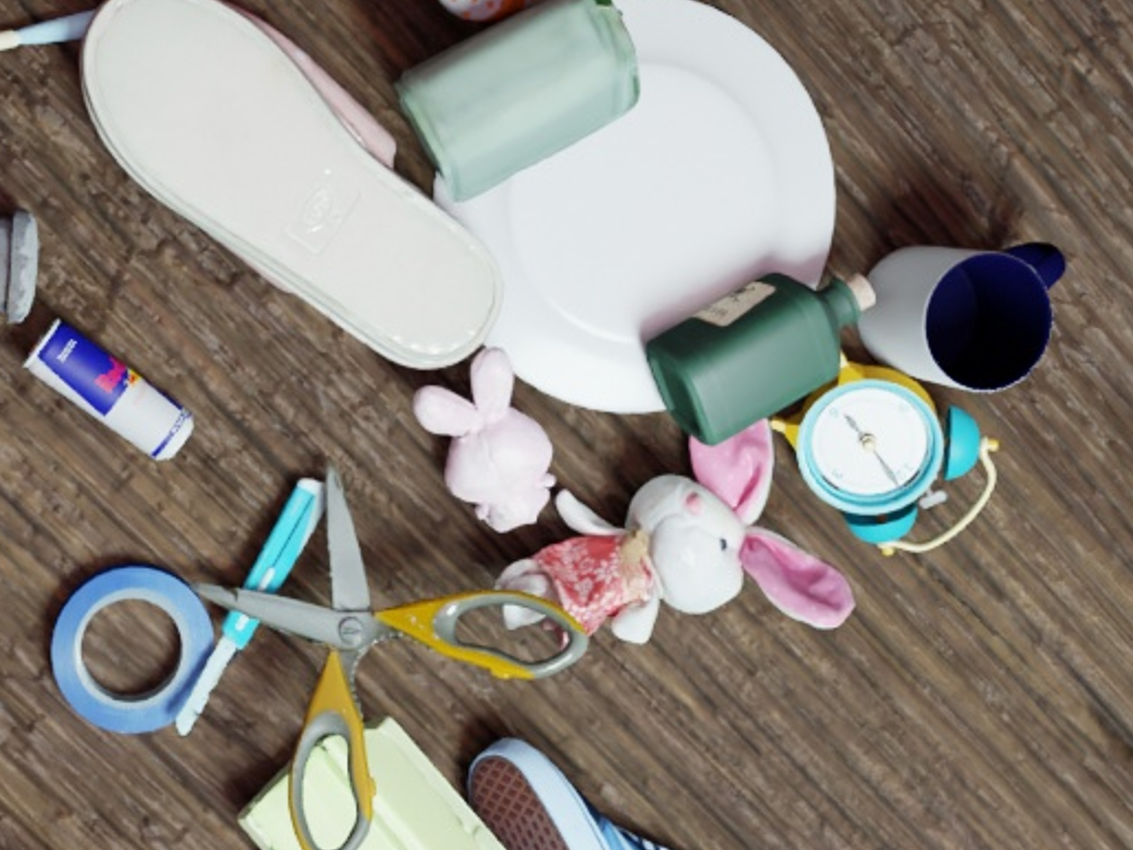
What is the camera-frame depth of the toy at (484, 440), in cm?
114.3
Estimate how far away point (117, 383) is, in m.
1.09
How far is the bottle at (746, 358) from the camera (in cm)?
115.9
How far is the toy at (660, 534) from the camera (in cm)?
116.1
